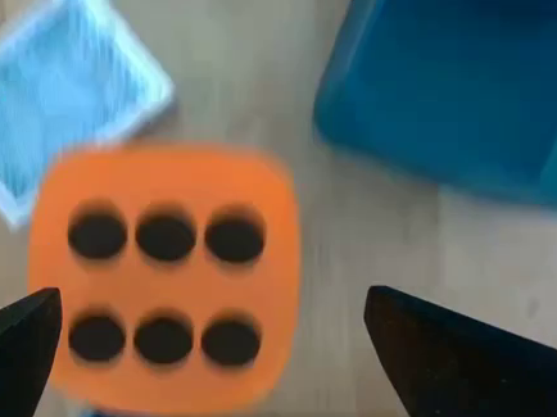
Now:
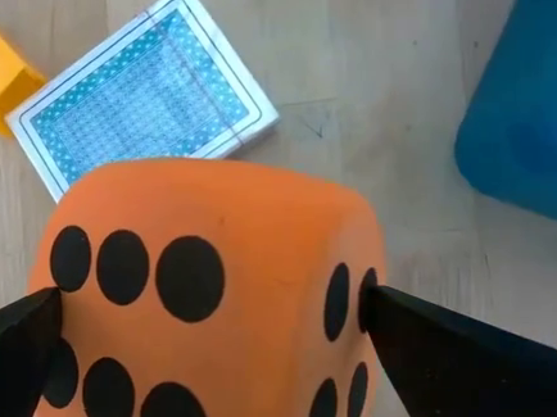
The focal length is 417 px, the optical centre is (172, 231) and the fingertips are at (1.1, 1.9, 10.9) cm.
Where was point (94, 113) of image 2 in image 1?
[5, 96]
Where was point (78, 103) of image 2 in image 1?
out of view
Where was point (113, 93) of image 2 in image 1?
[22, 76]
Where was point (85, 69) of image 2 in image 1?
out of view
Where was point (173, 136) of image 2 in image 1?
[82, 113]
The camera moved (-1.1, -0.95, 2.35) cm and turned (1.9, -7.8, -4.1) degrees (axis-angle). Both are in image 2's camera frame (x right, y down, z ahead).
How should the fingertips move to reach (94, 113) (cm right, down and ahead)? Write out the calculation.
In image 1: (5, 96)
Lens distortion: small
Corrected for the turn = (5, 96) rotated by (-1.9, 7.8, 4.1) degrees = (78, 107)
Shift in x = 78 − 94 = -16 px
Pixels from centre = 78 − 172 = -94 px
Depth = (focal length × move right − pixels from centre × move ahead) / shift = (417 × (-1.1) − (-94) × 2.35) / (-16) = (-458.7 − (-220.9)) / (-16) = -237.8 / (-16) = 14.9 cm
Right of the camera = (x − centre x) × depth / focal length = (94 − 172) × 14.9 / 417 = -2.8 cm
Down from the camera = (y − centre y) × depth / focal length = (113 − 231) × 14.9 / 417 = -4.2 cm
From the fingertips = (right, down, depth) − fingertips = (-2.8, -4.2, 14.9) − (1.1, 1.9, 10.9) = (-3.9, -6.1, 4.0) cm
Is that point where the fingertips would close? no
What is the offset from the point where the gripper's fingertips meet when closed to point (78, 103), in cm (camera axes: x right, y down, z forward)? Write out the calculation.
In image 1: out of view, so can't triangulate
Depth by eye ≈ 14.8 cm
Right of the camera = (x − centre x) × depth / focal length = (78 − 172) × 14.8 / 417 = -3.3 cm
Down from the camera = (y − centre y) × depth / focal length = (103 − 231) × 14.8 / 417 = -4.5 cm
From the fingertips = (right, down, depth) − fingertips = (-3.3, -4.5, 14.8) − (1.1, 1.9, 10.9) = (-4.4, -6.4, 3.9) cm
Is that point where the fingertips would close? no
